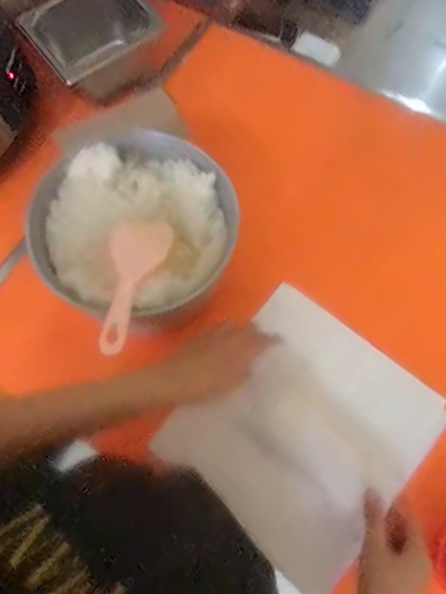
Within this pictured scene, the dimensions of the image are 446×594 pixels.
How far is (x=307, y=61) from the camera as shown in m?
0.739

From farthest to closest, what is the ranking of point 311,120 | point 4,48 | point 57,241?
point 311,120
point 4,48
point 57,241

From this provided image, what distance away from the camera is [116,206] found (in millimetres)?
537

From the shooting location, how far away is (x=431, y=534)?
46.8cm

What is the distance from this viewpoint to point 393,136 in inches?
30.38

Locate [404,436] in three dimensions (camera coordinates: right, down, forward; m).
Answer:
(0.218, 0.167, 0.535)

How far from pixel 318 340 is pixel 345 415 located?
0.330 ft

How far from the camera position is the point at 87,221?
20.79 inches

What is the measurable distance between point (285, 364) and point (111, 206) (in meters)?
0.299

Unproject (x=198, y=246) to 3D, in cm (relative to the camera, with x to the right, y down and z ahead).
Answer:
(-3.1, -6.4, 56.3)

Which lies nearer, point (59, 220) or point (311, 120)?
point (59, 220)

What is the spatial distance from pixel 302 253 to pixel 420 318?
23.8cm

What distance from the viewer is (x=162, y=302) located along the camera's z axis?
0.473 metres

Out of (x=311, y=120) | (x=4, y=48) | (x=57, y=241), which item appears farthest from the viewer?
(x=311, y=120)

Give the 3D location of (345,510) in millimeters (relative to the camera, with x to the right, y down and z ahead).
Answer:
(144, 252, 525)

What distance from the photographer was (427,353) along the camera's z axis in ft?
2.461

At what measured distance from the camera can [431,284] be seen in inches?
30.44

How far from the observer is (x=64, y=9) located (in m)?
0.673

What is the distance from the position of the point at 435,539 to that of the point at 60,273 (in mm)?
490

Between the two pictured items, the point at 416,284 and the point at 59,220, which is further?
the point at 416,284

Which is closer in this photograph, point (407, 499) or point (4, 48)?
point (407, 499)

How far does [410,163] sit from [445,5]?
5.985 ft

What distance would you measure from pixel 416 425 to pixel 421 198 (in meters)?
0.422
